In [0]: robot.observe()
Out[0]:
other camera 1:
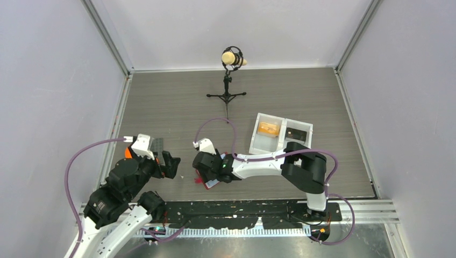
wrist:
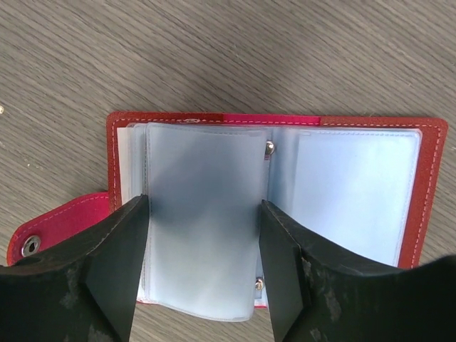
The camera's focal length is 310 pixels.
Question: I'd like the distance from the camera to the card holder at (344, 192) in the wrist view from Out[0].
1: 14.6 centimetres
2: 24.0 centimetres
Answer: 1

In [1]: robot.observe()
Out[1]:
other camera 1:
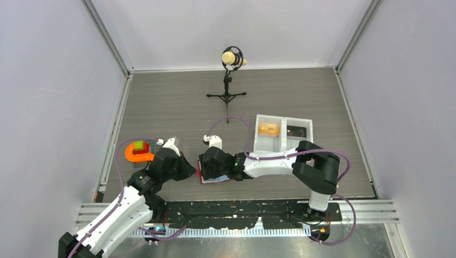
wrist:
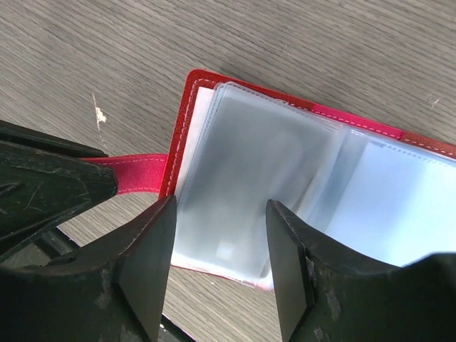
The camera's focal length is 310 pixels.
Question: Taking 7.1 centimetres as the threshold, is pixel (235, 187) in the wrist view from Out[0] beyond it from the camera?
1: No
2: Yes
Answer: 2

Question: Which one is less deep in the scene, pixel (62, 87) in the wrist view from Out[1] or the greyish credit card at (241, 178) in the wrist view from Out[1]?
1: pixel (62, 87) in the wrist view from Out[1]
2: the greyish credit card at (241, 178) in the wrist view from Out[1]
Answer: 2

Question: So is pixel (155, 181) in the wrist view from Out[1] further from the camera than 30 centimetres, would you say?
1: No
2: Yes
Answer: 1

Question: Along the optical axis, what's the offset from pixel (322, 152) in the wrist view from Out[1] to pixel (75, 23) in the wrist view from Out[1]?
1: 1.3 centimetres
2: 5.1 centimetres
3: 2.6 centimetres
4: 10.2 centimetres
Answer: 2

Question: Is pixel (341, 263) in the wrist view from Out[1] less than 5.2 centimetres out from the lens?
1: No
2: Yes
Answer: 1

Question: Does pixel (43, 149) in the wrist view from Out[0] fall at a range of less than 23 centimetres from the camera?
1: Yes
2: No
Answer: 1

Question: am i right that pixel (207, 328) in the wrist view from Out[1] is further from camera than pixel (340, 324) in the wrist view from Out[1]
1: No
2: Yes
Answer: 2

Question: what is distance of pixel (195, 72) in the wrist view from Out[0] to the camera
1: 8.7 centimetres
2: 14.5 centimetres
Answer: 2

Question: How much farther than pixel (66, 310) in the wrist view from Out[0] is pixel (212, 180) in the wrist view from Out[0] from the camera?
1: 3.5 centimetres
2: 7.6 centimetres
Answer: 2

